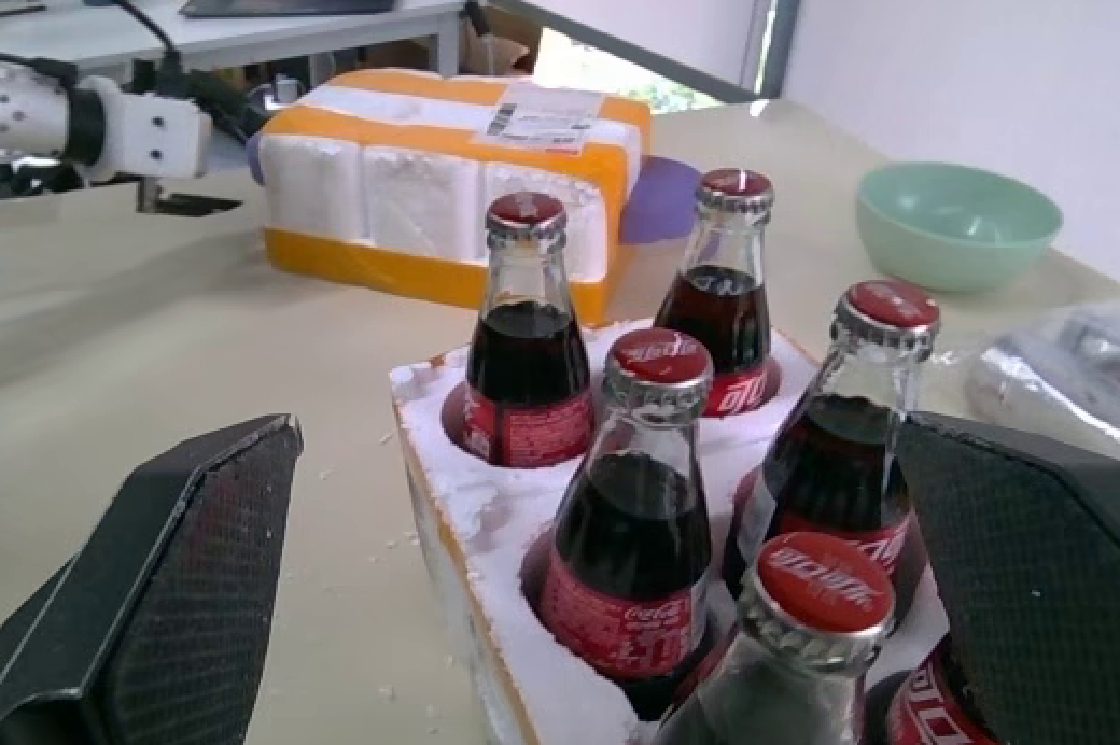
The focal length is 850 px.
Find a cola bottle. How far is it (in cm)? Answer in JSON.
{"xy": [528, 399], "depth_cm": 31.0}
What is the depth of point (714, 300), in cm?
32.4
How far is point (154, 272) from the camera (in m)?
0.627
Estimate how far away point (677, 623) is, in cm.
24.9
